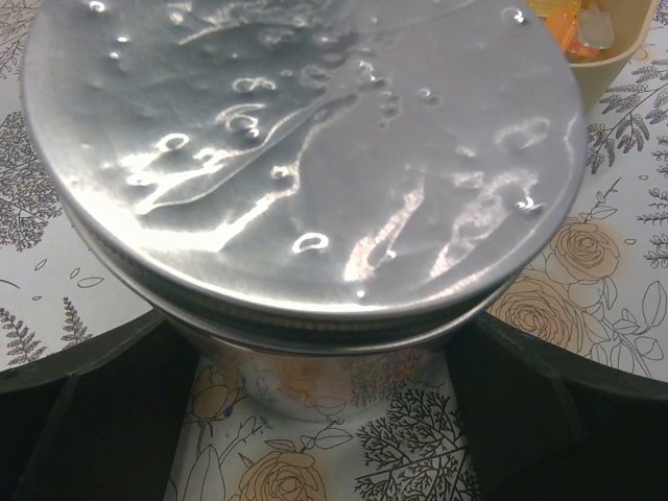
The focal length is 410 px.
The left/right displacement of the lid at (304, 157) relative to the tool tip is 0.2 cm left.
